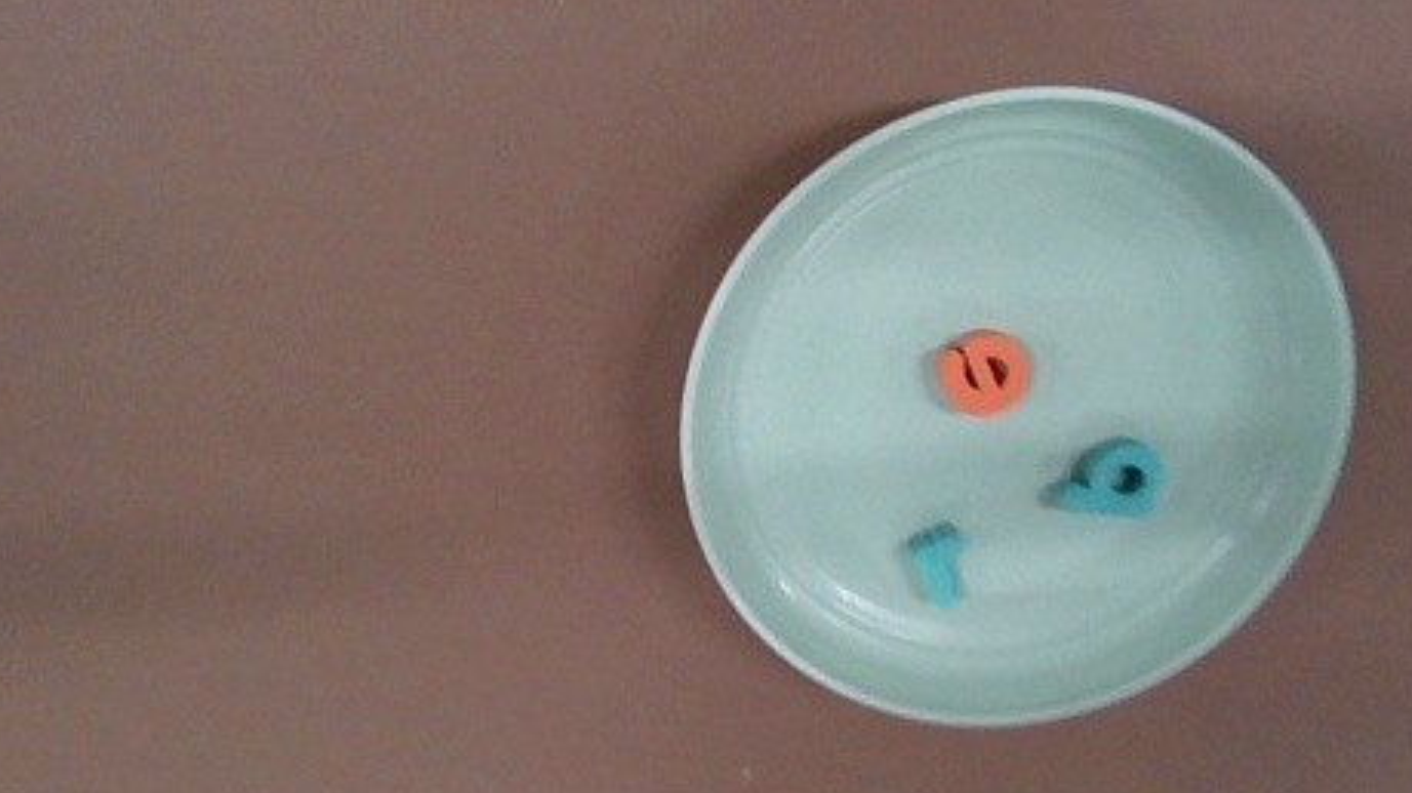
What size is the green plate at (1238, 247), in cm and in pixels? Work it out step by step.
True span ≈ 19.8 cm
Opposite edges: (773, 650), (1260, 163)
Span in the image = √((1260 - 773)² + (650 - 163)²) = 689 px
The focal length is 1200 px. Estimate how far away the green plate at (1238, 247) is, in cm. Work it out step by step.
Depth = focal length · true span / span in the image = 1200 · 19.8 / 689 = 34.5 cm
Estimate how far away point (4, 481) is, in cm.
35.0
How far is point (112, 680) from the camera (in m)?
0.380
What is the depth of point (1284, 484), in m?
0.370
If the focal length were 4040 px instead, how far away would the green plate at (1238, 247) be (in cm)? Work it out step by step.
Depth = focal length · true span / span in the image = 4040 · 19.8 / 689 = 116.1 cm
